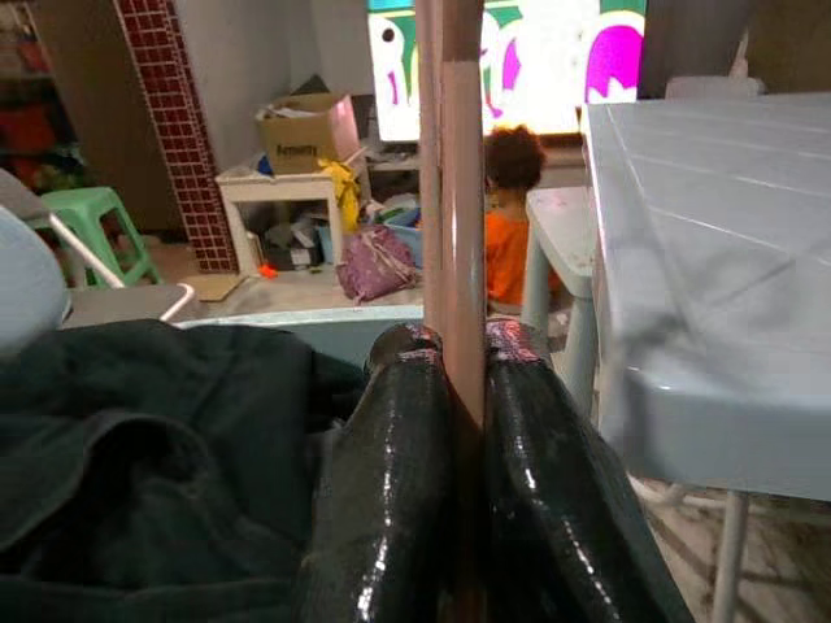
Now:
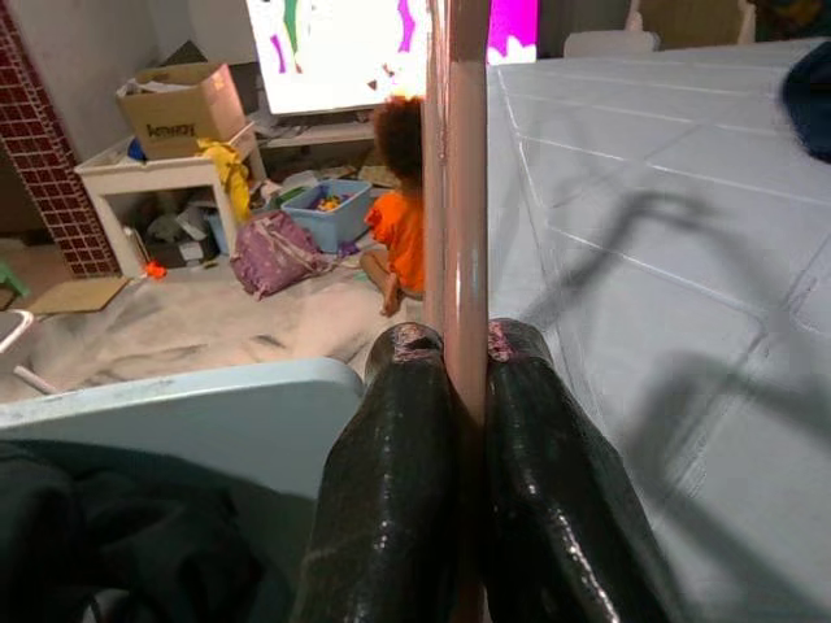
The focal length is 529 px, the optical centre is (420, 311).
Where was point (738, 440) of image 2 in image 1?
[767, 305]
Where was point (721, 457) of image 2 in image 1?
[756, 310]
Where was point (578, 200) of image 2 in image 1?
[675, 195]
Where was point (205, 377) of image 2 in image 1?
[379, 313]
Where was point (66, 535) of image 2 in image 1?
[312, 382]
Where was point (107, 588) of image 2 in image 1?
[336, 418]
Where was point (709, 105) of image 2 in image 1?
[793, 138]
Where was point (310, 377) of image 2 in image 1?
hidden
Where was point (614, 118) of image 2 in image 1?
[709, 145]
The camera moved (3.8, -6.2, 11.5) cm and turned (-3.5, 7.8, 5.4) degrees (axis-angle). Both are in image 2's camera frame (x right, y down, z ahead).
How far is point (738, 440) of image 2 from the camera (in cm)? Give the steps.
Same point in image 1: (767, 305)
Lens distortion: small
Without the rotation = (767, 305) rotated by (3.5, -7.8, -5.4) degrees = (670, 247)
Shift in y = 247 − 440 = -193 px
Pixels from centre = 247 − 311 = -64 px
Depth = (focal length × move down − pixels from centre × move ahead) / shift = (529 × (-6.2) − (-64) × 11.5) / (-193) = (-3279.8 − (-736)) / (-193) = -2543.8 / (-193) = 13.2 cm
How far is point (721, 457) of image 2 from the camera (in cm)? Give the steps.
Same point in image 1: (756, 310)
Lens distortion: small
Without the rotation = (756, 310) rotated by (3.5, -7.8, -5.4) degrees = (661, 253)
Shift in y = 253 − 457 = -204 px
Pixels from centre = 253 − 311 = -58 px
Depth = (focal length × move down − pixels from centre × move ahead) / shift = (529 × (-6.2) − (-58) × 11.5) / (-204) = (-3279.8 − (-667)) / (-204) = -2612.8 / (-204) = 12.8 cm
